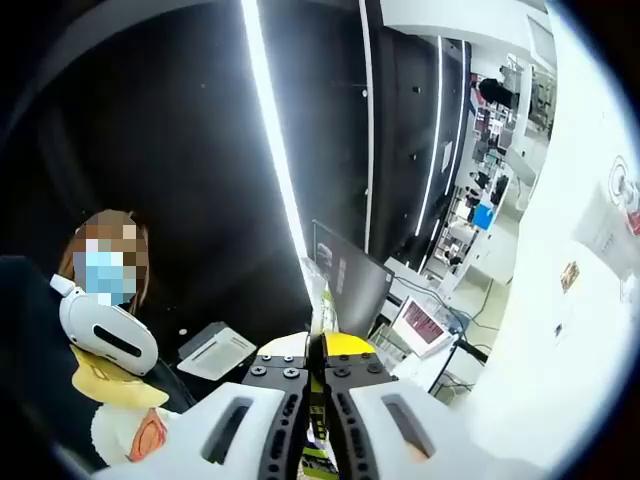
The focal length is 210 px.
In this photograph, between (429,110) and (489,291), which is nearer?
(489,291)

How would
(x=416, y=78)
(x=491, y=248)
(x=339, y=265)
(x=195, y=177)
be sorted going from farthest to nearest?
1. (x=416, y=78)
2. (x=491, y=248)
3. (x=195, y=177)
4. (x=339, y=265)

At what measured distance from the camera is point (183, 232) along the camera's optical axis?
66.04 inches

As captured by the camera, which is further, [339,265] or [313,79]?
[313,79]

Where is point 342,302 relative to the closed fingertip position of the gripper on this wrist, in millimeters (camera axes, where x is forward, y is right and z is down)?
(787, 100, 223)

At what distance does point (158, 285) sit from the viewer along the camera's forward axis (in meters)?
1.624

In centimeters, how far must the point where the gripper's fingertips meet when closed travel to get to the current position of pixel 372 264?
53.8

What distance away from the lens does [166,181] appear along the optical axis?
4.560 feet

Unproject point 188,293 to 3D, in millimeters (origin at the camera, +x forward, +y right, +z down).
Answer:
(1916, -1386, 572)

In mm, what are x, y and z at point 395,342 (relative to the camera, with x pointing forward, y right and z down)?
(4569, 1937, 2544)

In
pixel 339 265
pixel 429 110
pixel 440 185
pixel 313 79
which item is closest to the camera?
pixel 339 265

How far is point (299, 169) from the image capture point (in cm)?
223.8

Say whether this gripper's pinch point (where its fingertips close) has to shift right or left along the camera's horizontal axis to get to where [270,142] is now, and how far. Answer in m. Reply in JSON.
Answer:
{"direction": "left", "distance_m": 0.399}

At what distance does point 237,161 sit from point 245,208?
1.609 ft

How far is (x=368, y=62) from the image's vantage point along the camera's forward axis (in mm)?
1927

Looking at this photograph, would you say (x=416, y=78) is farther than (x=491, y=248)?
Yes

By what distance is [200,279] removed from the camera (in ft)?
6.481

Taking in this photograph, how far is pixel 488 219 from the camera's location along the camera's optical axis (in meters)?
2.049

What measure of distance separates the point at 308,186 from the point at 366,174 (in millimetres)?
1087

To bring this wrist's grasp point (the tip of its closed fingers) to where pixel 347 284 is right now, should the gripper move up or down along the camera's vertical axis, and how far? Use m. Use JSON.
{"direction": "down", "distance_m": 0.118}

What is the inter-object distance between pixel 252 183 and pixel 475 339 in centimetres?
352.5

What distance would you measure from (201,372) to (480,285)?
181.66 inches

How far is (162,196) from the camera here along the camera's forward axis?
1416 millimetres

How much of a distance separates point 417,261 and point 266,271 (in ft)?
16.173

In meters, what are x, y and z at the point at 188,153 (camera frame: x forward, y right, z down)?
(1.418, -1.077, -0.725)

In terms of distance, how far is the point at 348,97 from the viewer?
2.119 metres

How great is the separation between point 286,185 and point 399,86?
8.607 ft
